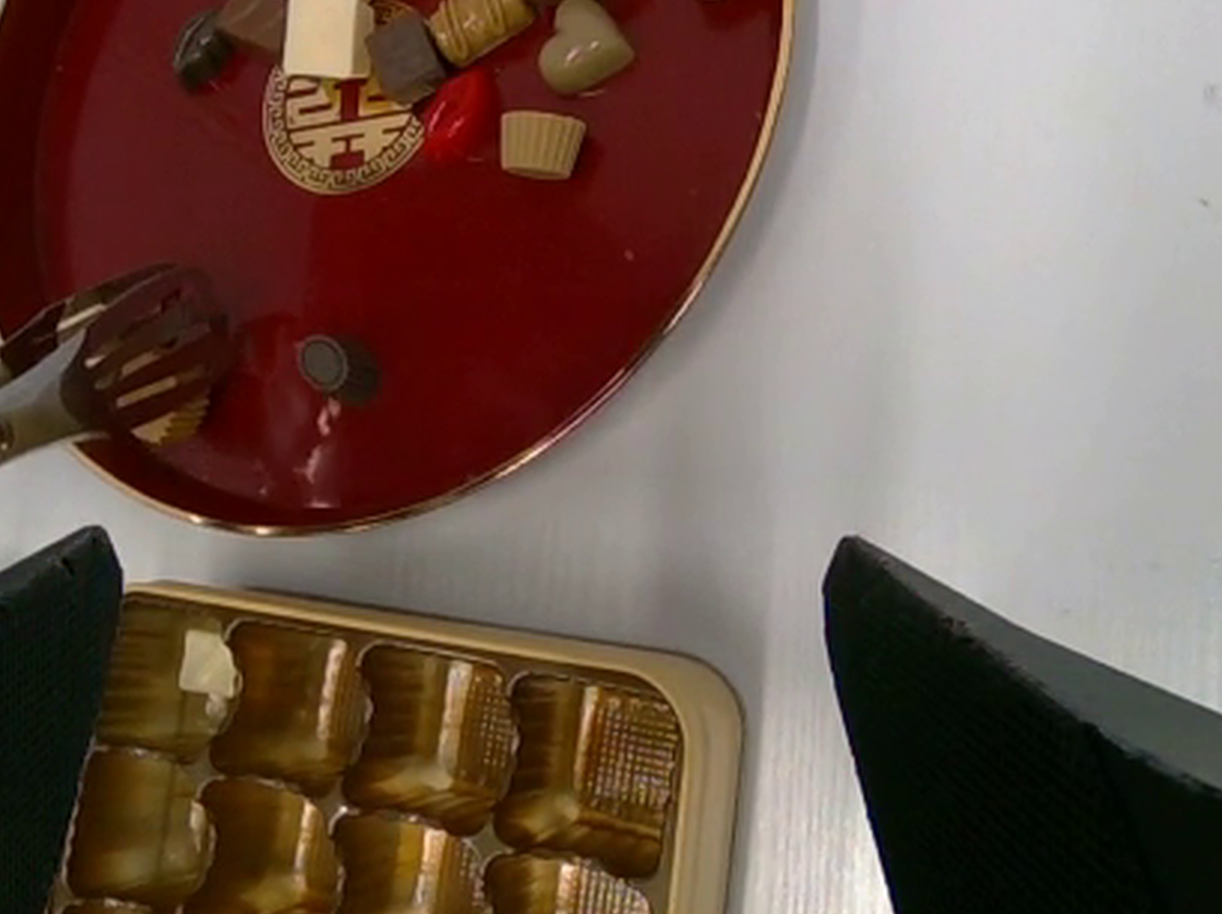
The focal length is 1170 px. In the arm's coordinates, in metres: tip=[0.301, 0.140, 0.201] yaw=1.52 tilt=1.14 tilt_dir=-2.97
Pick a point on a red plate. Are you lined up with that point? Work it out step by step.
Red plate: at (500, 297)
Going straight down, the gripper lands at: (767, 628)
Error right in the picture ≈ -0.076 m
Error up in the picture ≈ 0.100 m
Picture right, in the arm's axes = (cos(yaw), sin(yaw)) = (cos(1.52), sin(1.52)) = (0.051, 0.999)
Picture up, in the arm's axes = (-sin(yaw), cos(yaw)) = (-0.999, 0.051)
Move = error right × picture right + error up × picture up = -0.076 × (0.051, 0.999) + 0.100 × (-0.999, 0.051) = (-0.104, -0.071) m
Goal = tip + move = (0.301, 0.140) + (-0.104, -0.071) = (0.197, 0.069) m
Distance to move = √((-0.104)² + (-0.071)²) = 0.126 m
Lined up (within 0.02 m)? 0.126 ≥ 0.02, so no
